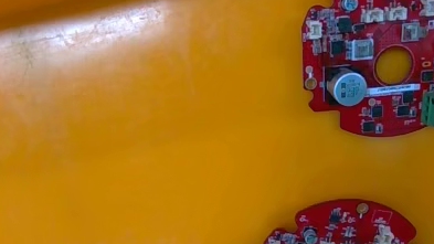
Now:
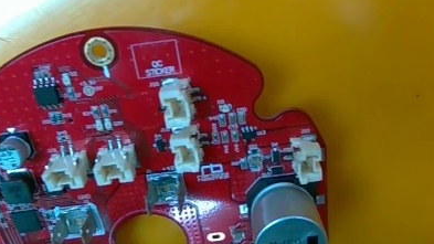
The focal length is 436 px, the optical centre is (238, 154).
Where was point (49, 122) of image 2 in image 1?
[327, 227]
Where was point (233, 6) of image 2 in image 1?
[404, 197]
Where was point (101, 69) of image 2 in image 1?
[359, 214]
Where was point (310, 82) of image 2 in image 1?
[423, 234]
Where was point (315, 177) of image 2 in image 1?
out of view
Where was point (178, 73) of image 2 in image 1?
[386, 223]
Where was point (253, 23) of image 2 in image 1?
[409, 205]
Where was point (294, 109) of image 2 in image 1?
out of view
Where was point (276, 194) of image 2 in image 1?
out of view
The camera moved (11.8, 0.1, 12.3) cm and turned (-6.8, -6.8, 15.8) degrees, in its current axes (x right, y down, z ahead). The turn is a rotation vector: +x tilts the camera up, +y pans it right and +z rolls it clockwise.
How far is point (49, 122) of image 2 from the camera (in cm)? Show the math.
Same point in image 1: (327, 227)
Lens distortion: small
Without the rotation = (327, 227) rotated by (6.8, 6.8, -15.8) degrees = (391, 142)
Shift in x = 391 − 49 = 342 px
Pixels from centre = 391 − 238 = 153 px
Depth = (focal length × move right − pixels from centre × move ahead) / shift = (436 × 11.8 − 153 × 12.3) / 342 = (5144.8 − 1881.9) / 342 = 3262.9 / 342 = 9.5 cm
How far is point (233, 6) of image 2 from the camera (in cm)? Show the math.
Same point in image 1: (404, 197)
Lens distortion: small
Without the rotation = (404, 197) rotated by (6.8, 6.8, -15.8) degrees = (465, 90)
Shift in x = 465 − 233 = 232 px
Pixels from centre = 465 − 238 = 227 px
Depth = (focal length × move right − pixels from centre × move ahead) / shift = (436 × 11.8 − 227 × 12.3) / 232 = (5144.8 − 2792.1) / 232 = 2352.7 / 232 = 10.1 cm
